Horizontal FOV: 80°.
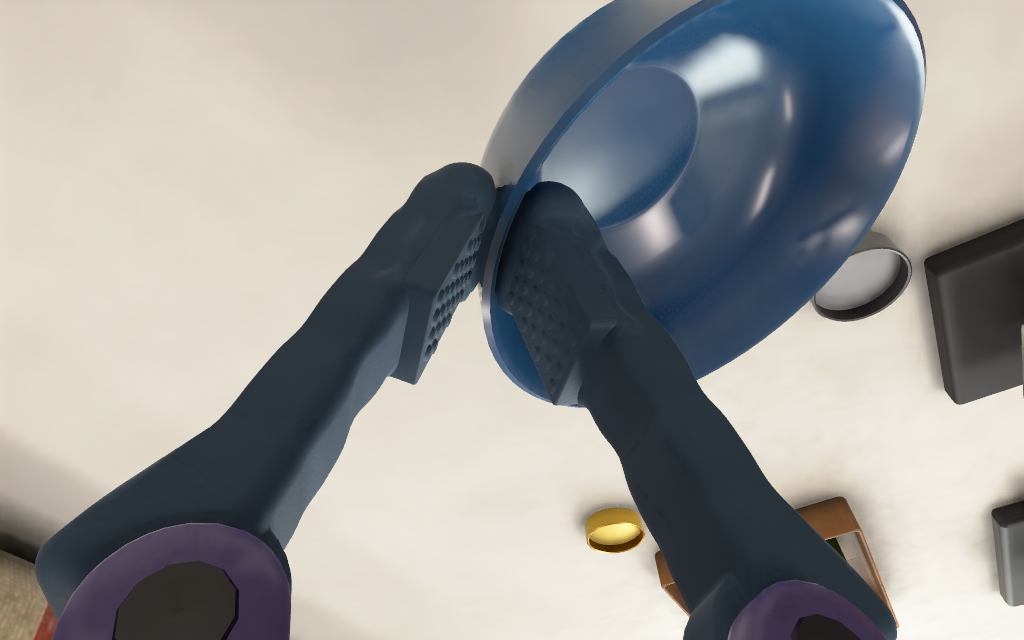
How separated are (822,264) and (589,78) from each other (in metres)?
0.11

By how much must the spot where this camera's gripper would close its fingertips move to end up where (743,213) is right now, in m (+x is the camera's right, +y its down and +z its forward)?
(0.078, -0.014, 0.062)

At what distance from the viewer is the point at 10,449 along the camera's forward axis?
1.505ft

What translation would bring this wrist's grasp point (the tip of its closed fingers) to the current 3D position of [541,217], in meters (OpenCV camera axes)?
(0.009, 0.000, -0.016)

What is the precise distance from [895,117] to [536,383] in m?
0.11

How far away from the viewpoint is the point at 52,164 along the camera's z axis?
0.31 m

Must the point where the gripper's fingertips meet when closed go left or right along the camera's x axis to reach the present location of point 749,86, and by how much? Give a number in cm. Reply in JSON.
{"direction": "right", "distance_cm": 7.0}

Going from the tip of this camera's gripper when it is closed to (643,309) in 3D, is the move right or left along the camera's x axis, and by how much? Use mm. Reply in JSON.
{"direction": "right", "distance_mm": 27}

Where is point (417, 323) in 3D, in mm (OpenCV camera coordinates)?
(-15, 1, 99)

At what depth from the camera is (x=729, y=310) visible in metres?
0.20

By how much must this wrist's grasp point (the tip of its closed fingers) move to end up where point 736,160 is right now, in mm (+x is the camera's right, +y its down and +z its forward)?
(73, -29, 54)

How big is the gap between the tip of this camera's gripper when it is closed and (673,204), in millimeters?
85

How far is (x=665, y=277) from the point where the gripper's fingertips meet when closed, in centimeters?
8.9

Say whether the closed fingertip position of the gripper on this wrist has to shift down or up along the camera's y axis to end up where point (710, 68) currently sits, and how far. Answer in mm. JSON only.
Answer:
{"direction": "up", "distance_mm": 48}

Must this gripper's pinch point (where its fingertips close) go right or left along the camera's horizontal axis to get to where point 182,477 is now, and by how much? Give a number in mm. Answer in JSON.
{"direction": "left", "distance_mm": 31}

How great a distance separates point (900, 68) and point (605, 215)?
0.08 m

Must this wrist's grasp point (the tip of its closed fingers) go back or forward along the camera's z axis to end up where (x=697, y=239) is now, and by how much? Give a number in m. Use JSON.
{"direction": "forward", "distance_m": 0.068}

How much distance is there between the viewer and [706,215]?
199mm

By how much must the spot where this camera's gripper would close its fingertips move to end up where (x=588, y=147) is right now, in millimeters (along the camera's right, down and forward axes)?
(25, -28, 36)

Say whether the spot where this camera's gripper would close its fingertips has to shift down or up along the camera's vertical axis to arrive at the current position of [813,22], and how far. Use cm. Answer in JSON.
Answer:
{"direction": "up", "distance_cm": 5.0}
